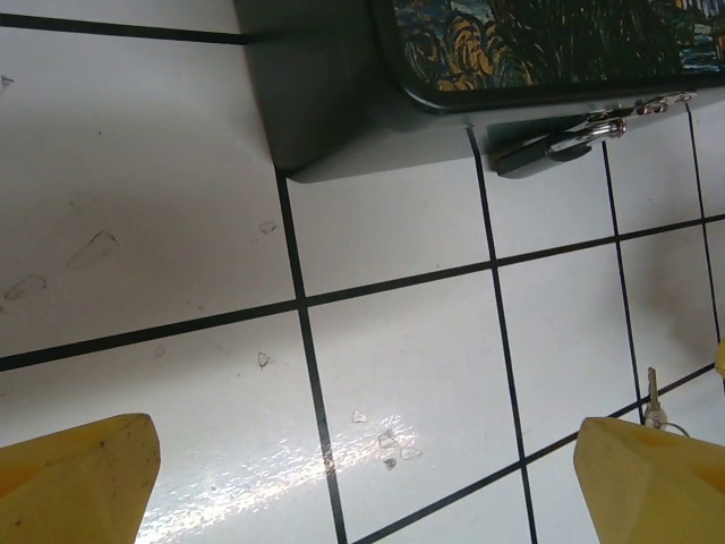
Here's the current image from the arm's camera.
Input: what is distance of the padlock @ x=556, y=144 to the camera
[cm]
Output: 18.3 cm.
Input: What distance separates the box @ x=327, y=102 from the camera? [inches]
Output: 4.7 in.
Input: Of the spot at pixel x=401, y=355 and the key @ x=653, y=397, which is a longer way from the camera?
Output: The key @ x=653, y=397.
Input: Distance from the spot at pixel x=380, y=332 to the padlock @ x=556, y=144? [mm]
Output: 106 mm.
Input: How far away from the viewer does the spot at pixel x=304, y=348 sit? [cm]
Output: 17.1 cm.
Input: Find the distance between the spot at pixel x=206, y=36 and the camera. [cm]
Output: 15.8 cm.
